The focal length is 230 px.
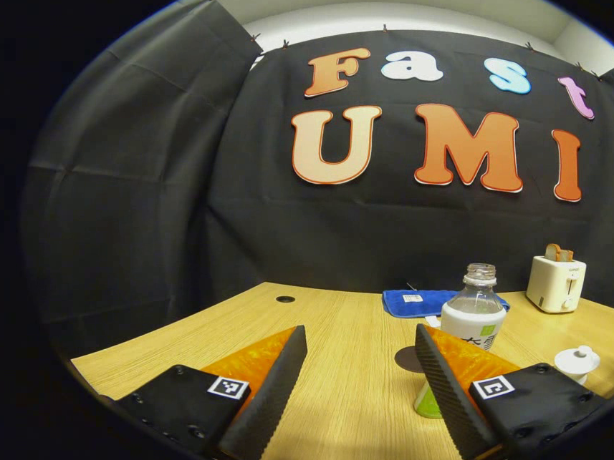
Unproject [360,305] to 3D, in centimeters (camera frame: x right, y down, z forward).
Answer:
(13.4, 23.0, 57.1)

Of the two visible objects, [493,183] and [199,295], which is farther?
[199,295]

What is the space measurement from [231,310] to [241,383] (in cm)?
47.8

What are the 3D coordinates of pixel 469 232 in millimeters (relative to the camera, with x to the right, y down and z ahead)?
(489, 9, 568)

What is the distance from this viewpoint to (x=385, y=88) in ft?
2.124

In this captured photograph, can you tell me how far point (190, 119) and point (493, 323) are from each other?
1054mm

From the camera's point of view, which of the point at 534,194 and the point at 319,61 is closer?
the point at 534,194

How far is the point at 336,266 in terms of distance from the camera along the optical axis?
0.712 metres

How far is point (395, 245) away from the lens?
0.650 meters

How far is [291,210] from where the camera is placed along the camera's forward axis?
75.9cm

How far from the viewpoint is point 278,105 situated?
80.3 cm

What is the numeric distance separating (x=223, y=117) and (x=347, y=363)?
1.081m

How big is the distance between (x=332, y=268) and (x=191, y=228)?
22.05 inches

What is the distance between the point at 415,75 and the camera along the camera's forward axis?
61.0 cm

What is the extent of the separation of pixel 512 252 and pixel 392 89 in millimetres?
779

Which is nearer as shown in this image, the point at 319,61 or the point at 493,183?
the point at 493,183

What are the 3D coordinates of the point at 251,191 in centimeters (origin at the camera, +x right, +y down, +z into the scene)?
(-20.4, -15.6, 80.7)

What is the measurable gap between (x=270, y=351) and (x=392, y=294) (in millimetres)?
570

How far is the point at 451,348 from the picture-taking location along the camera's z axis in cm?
9.0

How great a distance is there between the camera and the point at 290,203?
2.494ft

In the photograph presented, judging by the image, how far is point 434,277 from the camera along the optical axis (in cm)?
61.3
